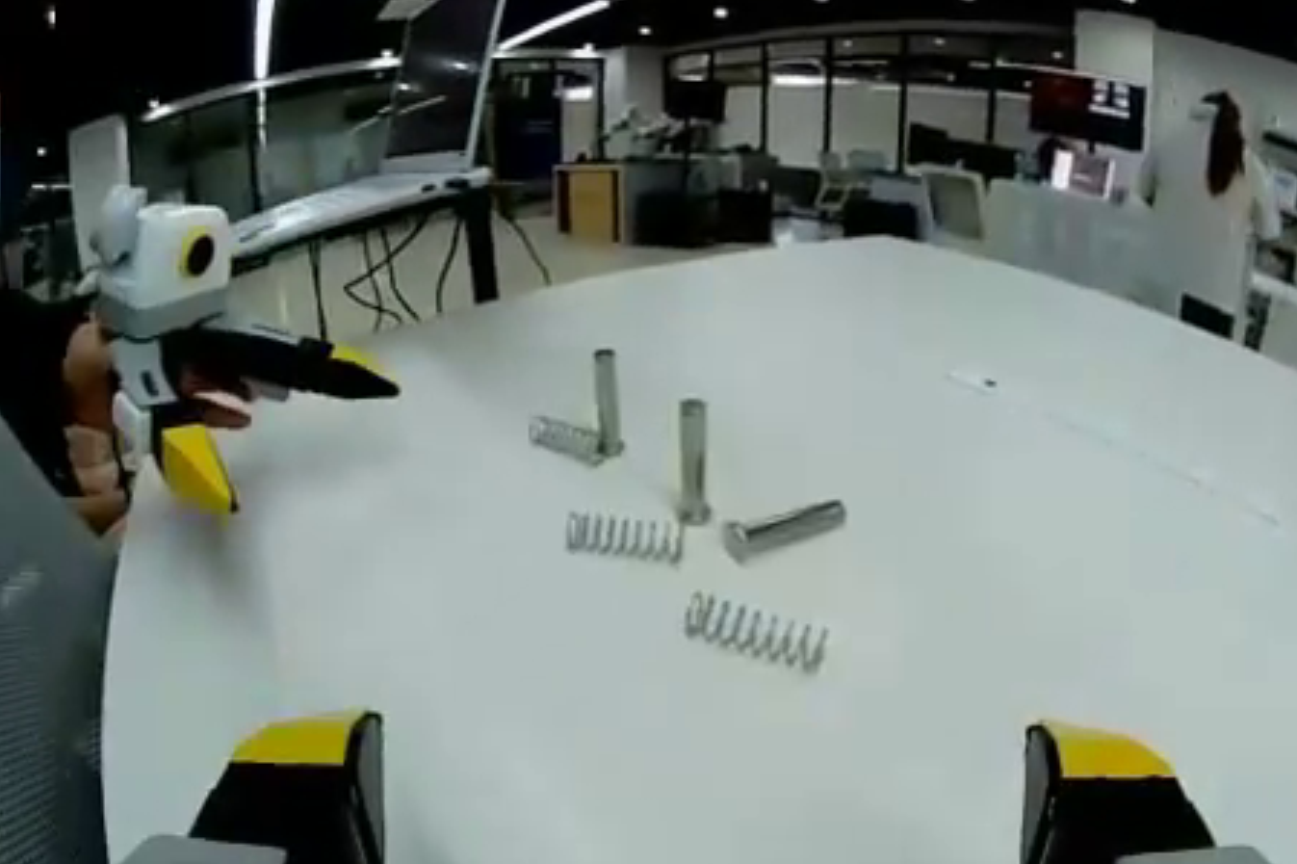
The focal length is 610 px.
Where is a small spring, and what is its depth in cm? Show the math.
Pixel: (605, 536)
Edge pixels: (566, 530), (683, 543)
Size in pixels = √((683 − 566)² + (543 − 530)²) = 118 px
Physical size ≈ 5.4 cm
Depth = focal length × physical size / size in pixels = 610 × 5.4 / 118 = 27.9 cm
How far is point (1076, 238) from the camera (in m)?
0.984
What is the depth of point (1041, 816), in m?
0.064
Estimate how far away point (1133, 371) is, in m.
0.490
